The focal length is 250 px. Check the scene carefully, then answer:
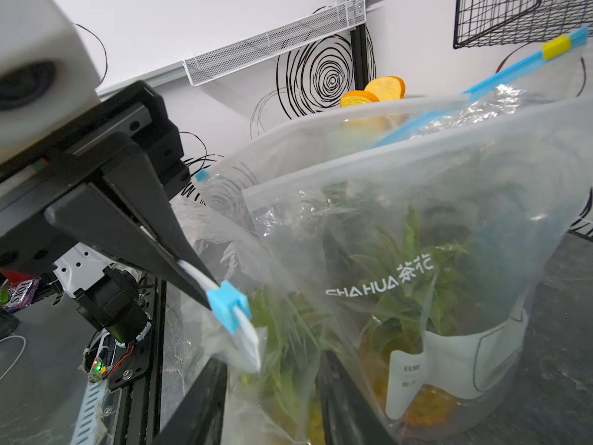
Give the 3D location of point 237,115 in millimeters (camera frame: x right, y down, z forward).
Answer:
(-169, -280, 679)

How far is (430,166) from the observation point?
0.501ft

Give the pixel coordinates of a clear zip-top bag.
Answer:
(463,184)

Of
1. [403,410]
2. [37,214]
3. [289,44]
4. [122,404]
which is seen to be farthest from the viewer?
[289,44]

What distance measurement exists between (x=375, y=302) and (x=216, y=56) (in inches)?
24.52

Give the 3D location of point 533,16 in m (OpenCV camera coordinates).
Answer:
(0.316, -0.260, 0.368)

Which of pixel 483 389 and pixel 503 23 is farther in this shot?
pixel 503 23

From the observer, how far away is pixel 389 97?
567 mm

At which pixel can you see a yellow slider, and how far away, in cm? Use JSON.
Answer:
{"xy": [556, 46], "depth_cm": 20.4}

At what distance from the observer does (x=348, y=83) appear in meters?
0.780

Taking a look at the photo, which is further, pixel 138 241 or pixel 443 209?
pixel 443 209

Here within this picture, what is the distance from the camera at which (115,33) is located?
500 millimetres

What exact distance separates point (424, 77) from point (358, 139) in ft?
1.696

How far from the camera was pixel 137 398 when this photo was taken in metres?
0.370

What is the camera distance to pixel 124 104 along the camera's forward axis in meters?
0.115

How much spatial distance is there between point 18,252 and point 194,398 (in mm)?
97

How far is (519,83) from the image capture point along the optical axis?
8.71 inches

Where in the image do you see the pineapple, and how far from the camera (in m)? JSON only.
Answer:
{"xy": [403, 262], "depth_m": 0.163}

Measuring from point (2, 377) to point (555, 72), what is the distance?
926 mm

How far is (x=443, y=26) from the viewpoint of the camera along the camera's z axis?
533mm
